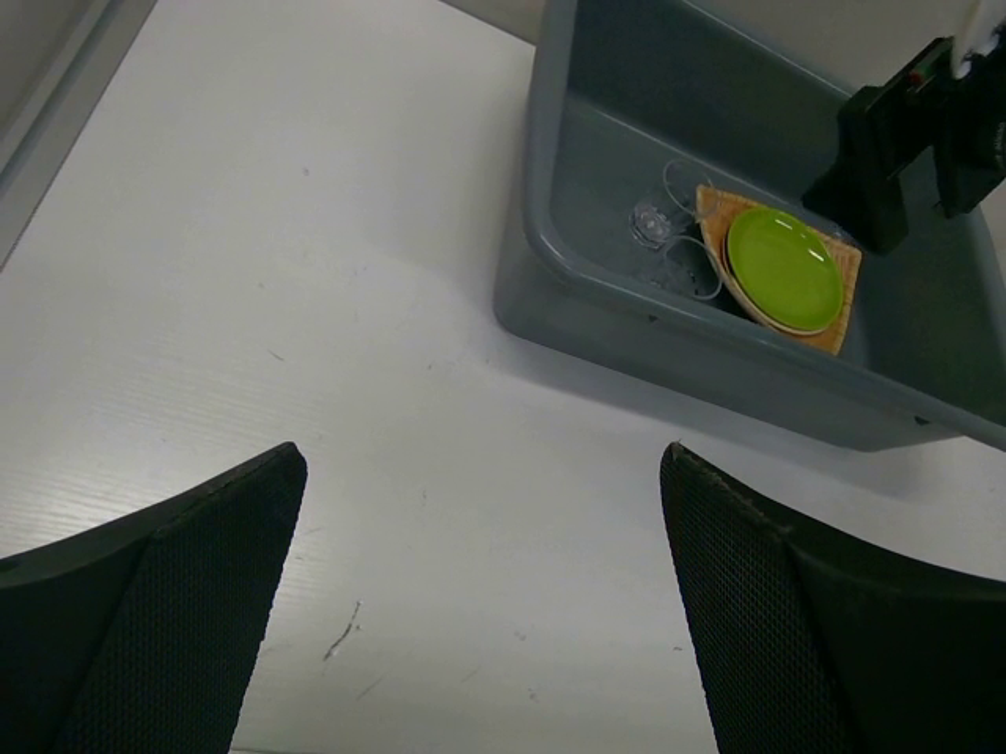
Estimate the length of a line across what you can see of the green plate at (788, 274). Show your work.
True size ≈ 14.7 cm
Edge pixels: (735, 219), (834, 318)
Size in the image = √((834 − 735)² + (318 − 219)²) = 140 px
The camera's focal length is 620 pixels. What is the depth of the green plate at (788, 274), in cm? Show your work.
Depth = focal length × true size ÷ size in the image = 620 × 14.7 ÷ 140 = 65.1 cm
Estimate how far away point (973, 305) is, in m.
0.597
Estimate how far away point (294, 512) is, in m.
0.140
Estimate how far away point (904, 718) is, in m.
0.061
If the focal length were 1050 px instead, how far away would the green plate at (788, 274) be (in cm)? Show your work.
Depth = focal length × true size ÷ size in the image = 1050 × 14.7 ÷ 140 = 110.2 cm
